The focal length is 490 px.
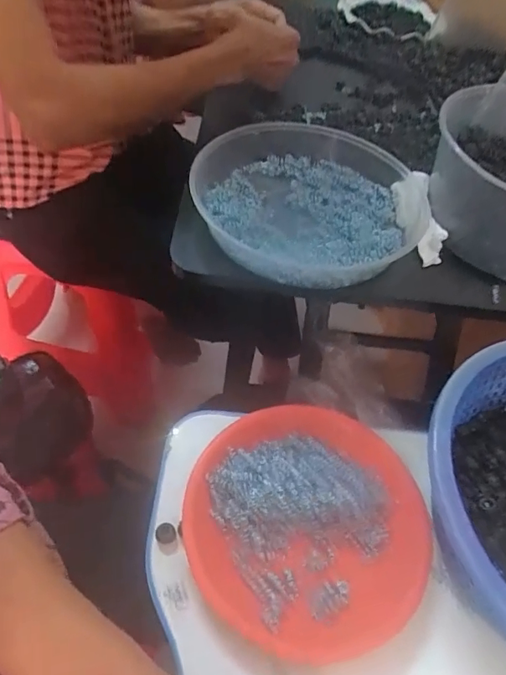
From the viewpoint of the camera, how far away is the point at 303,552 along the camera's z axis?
39.7cm

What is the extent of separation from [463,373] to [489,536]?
0.12 meters

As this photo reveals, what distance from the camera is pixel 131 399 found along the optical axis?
44.04 inches

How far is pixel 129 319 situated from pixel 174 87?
21.63 inches

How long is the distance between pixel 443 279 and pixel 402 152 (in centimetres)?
19.0

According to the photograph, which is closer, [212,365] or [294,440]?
[294,440]

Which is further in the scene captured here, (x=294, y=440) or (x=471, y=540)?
(x=294, y=440)

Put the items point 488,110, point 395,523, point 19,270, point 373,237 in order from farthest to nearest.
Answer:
point 19,270
point 488,110
point 373,237
point 395,523

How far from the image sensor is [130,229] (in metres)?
0.73

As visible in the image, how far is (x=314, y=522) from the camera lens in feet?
1.33

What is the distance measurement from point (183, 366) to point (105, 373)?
173 mm

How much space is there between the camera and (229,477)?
40.7cm

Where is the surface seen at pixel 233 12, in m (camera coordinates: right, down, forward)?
(-0.030, -0.497, 0.754)

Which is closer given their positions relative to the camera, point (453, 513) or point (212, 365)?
point (453, 513)

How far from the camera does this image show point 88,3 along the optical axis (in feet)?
2.08

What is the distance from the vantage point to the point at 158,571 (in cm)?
38.3

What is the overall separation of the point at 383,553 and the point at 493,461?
0.391 ft

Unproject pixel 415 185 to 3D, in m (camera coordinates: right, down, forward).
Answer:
(0.172, -0.161, 0.523)

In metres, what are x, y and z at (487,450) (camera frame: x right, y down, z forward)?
(0.202, 0.097, 0.423)

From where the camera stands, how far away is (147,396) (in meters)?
1.13

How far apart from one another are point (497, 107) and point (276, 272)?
0.35 meters

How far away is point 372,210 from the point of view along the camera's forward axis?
0.52 meters

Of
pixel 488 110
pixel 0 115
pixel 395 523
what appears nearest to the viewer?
pixel 395 523
